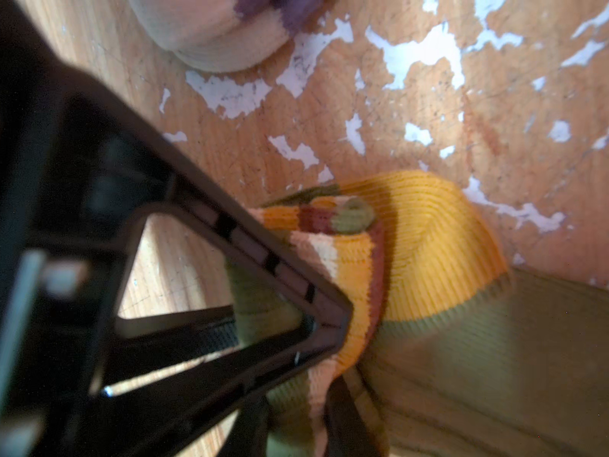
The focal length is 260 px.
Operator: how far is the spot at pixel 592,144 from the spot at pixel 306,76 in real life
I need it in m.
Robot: 0.098 meters
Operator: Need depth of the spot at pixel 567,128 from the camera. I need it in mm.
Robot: 85 millimeters
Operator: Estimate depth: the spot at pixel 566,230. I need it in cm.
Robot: 9.1 centimeters
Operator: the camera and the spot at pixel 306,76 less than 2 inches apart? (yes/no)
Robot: no
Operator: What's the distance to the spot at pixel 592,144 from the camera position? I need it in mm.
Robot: 85 millimeters
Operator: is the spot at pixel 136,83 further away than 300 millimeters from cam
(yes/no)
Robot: no
